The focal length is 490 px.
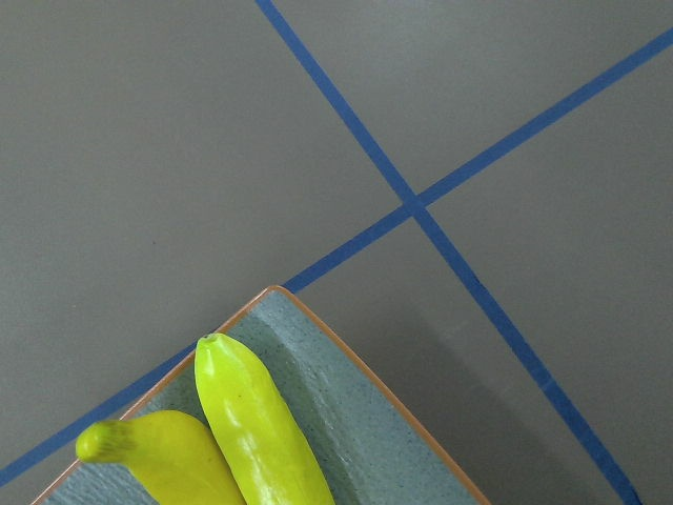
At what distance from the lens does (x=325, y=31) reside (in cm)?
37.0

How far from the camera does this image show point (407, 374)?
30.7 cm

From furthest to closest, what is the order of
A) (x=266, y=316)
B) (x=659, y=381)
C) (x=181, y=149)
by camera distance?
1. (x=181, y=149)
2. (x=659, y=381)
3. (x=266, y=316)

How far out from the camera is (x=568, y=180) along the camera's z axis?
321 mm

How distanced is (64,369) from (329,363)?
0.667 ft

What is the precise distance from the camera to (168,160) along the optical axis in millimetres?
363

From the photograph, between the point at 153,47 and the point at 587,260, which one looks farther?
the point at 153,47

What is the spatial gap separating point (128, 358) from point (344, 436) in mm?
170

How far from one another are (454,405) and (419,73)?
0.755 ft

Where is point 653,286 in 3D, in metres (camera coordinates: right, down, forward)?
(0.195, 0.020, 0.300)

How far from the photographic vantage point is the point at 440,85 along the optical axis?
348mm

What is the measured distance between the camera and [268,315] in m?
0.263

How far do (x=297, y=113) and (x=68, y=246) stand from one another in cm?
19.4

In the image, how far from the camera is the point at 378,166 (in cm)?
34.1

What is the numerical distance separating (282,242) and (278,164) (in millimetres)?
58

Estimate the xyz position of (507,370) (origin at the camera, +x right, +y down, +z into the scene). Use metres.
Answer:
(0.105, 0.072, 0.300)

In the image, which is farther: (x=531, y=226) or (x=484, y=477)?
(x=531, y=226)

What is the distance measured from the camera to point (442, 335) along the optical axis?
1.017 ft

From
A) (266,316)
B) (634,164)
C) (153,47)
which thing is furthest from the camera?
(153,47)

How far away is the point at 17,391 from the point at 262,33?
12.45 inches

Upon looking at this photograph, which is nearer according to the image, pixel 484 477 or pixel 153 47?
pixel 484 477

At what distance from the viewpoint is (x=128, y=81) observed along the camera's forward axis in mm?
383

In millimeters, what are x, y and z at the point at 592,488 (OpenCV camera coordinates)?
(147, 135, 280)
